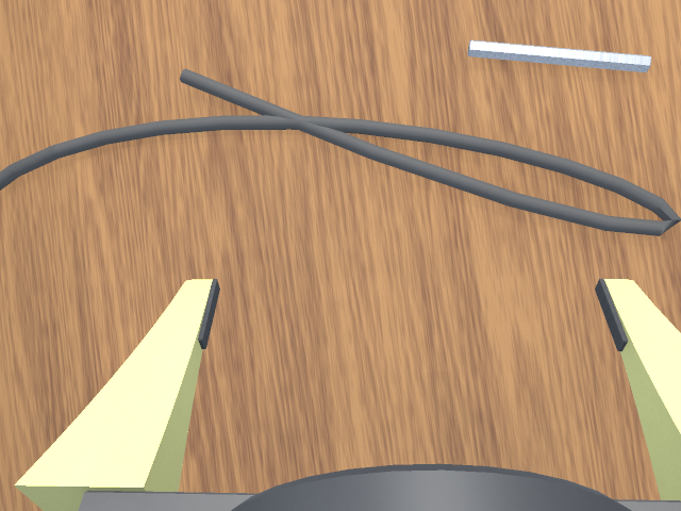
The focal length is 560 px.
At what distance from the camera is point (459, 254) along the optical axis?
0.647 ft

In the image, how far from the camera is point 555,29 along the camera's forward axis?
0.197m

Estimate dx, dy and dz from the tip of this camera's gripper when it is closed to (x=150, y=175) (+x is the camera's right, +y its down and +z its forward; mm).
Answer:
(-88, -38, 63)

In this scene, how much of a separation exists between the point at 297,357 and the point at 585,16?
0.157 metres

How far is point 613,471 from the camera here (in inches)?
7.44

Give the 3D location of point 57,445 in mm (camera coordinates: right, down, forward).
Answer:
(-56, 37, 110)

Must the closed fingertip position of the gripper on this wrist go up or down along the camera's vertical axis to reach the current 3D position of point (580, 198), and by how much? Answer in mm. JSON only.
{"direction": "up", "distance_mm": 27}

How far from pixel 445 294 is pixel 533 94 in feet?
0.252

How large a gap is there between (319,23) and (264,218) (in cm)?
7.4

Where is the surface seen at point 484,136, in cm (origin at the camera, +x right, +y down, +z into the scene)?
(5.1, -4.2, 19.8)

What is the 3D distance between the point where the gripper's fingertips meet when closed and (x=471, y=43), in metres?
0.098

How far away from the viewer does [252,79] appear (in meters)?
0.208

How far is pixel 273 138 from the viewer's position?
206 mm

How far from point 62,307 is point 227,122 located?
0.308ft

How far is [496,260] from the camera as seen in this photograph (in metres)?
0.196

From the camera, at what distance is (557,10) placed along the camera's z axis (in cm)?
19.7

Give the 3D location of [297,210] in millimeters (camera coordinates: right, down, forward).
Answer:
(-16, -16, 204)

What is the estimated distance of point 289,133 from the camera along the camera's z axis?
8.09 inches

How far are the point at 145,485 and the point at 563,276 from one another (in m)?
0.149

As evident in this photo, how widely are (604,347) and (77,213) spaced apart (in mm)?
198

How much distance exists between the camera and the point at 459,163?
0.651 feet

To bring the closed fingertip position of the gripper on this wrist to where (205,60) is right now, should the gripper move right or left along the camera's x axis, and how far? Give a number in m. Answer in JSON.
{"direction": "left", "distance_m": 0.067}
